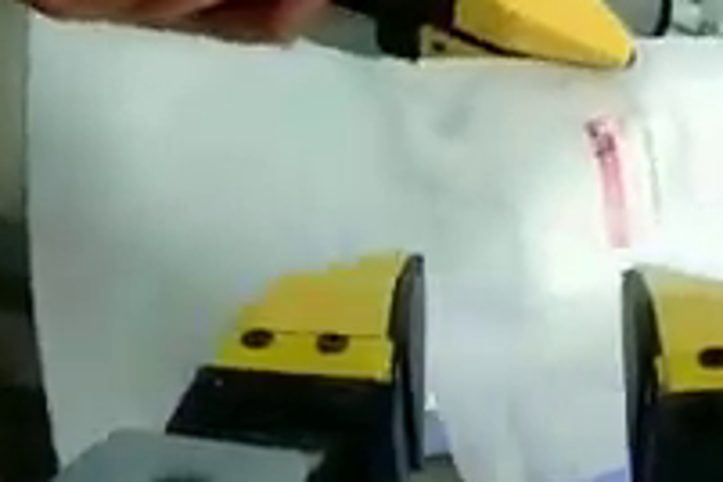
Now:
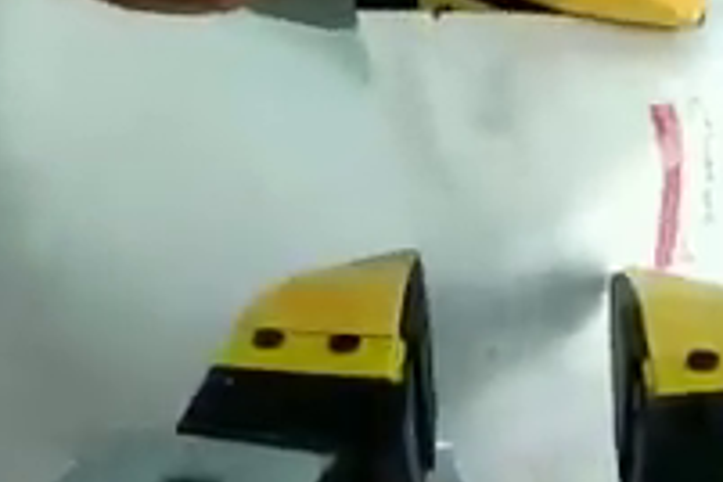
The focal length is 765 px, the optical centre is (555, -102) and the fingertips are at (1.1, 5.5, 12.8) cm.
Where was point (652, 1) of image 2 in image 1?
[588, 47]
